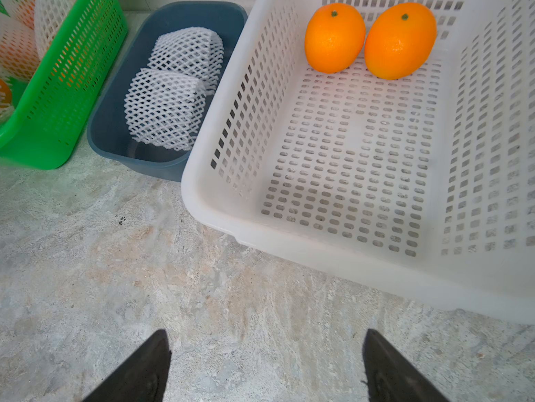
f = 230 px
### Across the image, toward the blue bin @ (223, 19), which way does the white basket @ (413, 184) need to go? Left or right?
Left.

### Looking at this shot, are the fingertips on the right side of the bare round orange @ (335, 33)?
Nope.

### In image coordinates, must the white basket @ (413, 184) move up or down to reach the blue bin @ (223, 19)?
Up.

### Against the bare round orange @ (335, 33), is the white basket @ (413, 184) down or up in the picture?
Down.

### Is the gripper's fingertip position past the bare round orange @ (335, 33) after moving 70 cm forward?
Yep.

